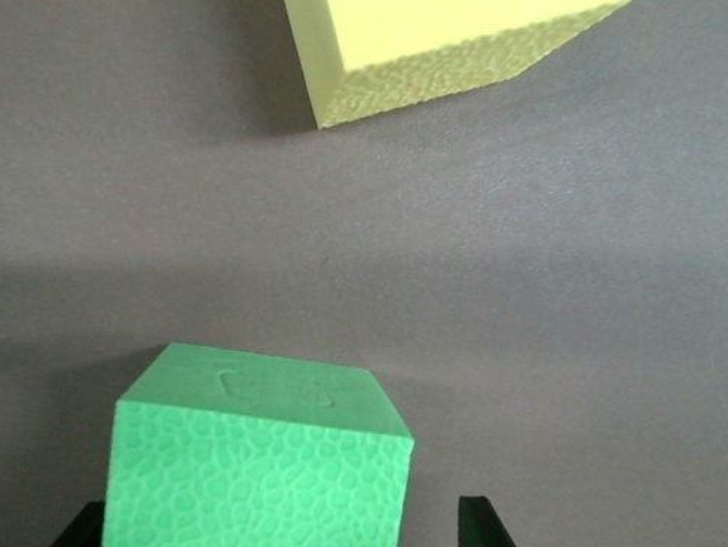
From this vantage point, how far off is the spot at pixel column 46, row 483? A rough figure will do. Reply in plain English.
That's 6 inches.
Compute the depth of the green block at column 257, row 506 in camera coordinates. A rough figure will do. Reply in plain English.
The depth is 4 inches.
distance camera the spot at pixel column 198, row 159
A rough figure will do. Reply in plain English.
Somewhere near 6 inches.
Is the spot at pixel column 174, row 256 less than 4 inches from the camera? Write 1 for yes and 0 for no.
0
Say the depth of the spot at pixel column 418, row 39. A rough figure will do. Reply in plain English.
Around 4 inches.
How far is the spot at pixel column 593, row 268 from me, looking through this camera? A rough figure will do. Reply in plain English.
Maybe 7 inches.
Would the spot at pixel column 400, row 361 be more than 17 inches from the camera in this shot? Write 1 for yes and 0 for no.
0
